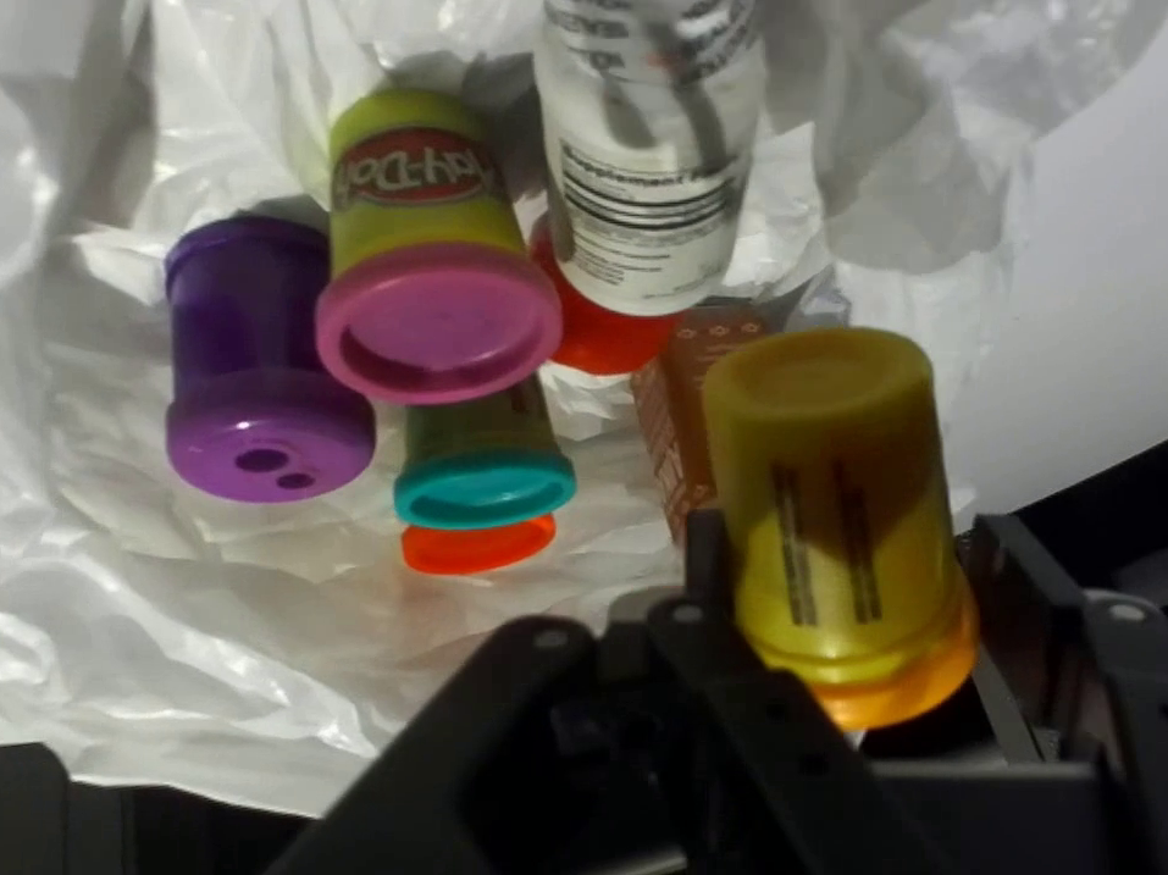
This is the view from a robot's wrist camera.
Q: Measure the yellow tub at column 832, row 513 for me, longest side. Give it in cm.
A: 6.7 centimeters
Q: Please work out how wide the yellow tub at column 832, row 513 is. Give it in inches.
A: 1.5 inches
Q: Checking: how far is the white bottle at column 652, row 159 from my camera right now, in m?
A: 0.173 meters
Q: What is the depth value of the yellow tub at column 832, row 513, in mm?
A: 139 millimeters
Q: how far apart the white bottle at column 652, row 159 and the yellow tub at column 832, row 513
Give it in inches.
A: 3.1 inches
